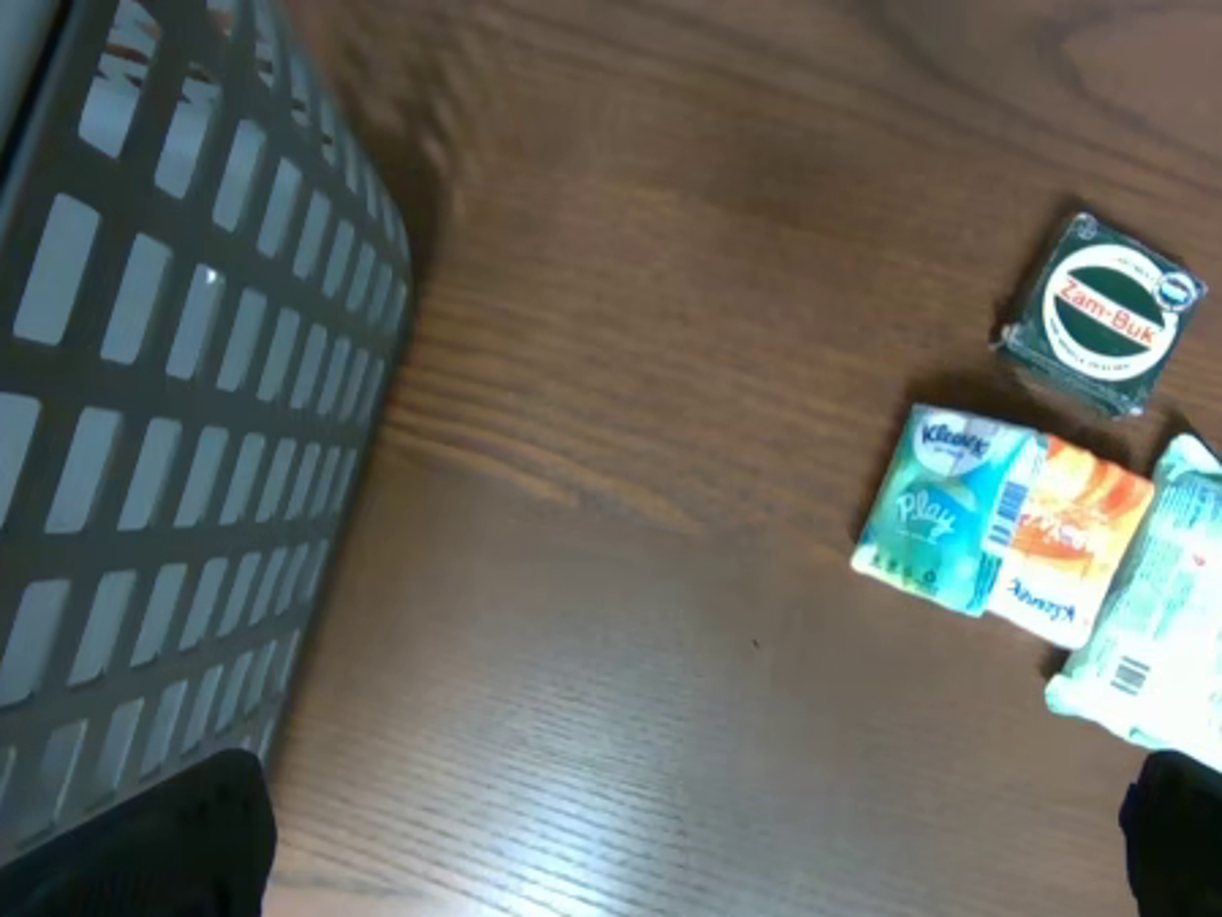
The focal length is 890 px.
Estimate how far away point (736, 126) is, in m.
0.389
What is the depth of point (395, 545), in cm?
38.5
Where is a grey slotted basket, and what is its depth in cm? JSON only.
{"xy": [74, 567], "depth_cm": 18.9}
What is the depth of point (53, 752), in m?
0.201
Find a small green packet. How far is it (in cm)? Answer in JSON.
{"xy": [1109, 303], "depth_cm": 36.0}
